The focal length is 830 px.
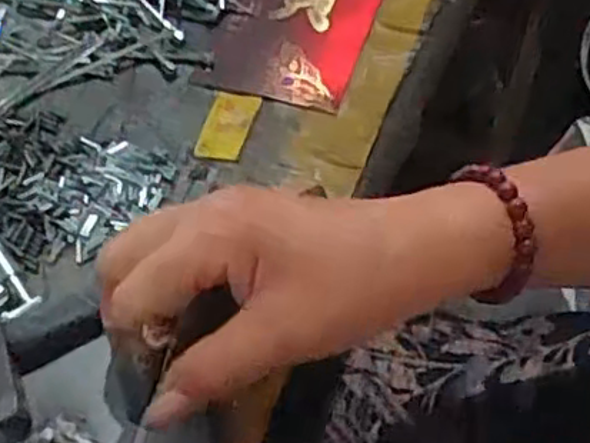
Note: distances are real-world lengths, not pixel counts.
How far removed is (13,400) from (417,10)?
305 millimetres

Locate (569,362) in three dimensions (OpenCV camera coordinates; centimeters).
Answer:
(16.0, 8.2, 48.8)

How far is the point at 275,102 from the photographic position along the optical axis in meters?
0.45

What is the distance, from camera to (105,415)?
356 mm

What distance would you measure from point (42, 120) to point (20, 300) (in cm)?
11.6

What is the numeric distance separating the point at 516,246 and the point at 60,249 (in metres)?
0.22

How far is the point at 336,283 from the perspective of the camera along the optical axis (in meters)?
0.30

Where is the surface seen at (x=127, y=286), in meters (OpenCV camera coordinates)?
(-0.061, 0.024, 0.303)

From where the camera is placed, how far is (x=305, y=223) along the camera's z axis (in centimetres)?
30.8

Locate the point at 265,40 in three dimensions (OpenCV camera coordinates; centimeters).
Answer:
(-1.7, -10.3, 47.4)

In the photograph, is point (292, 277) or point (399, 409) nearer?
point (292, 277)

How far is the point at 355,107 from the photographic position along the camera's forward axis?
0.44 metres

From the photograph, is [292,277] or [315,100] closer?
[292,277]

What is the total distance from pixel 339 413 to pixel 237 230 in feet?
0.58

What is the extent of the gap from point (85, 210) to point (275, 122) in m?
0.11

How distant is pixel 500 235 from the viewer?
319 mm

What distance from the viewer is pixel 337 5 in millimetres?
484

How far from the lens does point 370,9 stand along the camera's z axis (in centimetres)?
48.2

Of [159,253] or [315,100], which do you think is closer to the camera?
[159,253]

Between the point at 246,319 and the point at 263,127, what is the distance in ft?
0.52

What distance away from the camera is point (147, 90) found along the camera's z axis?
1.535 ft
